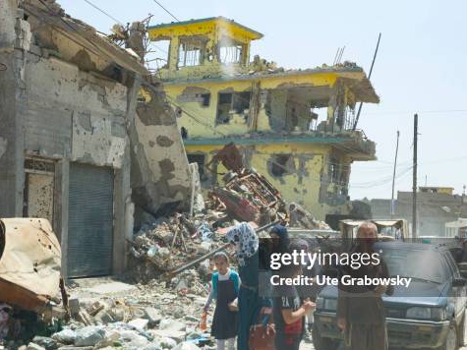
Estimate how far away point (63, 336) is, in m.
8.500
